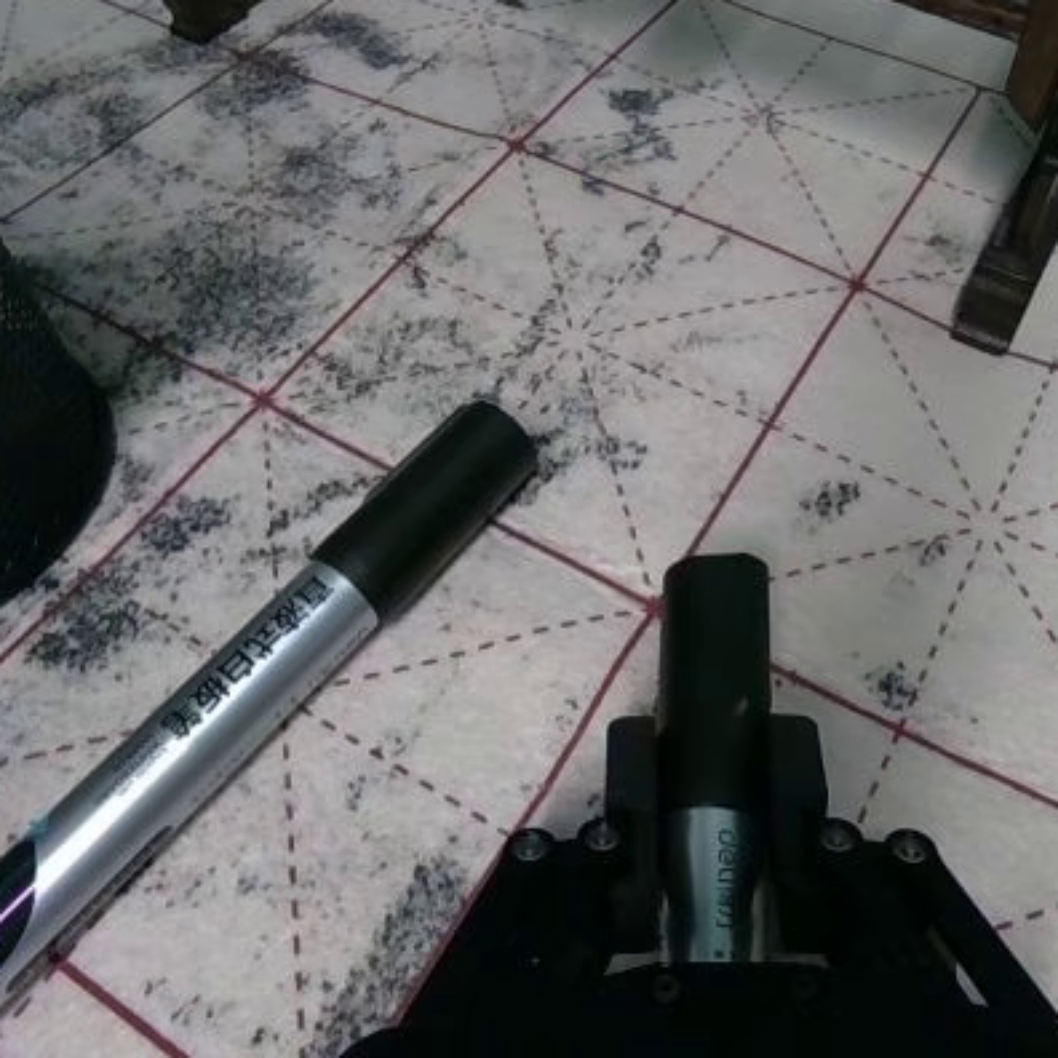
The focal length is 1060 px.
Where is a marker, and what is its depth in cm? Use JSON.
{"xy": [22, 912], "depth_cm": 15.2}
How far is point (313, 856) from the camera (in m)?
0.17
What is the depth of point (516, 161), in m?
0.28
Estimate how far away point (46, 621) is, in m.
0.20
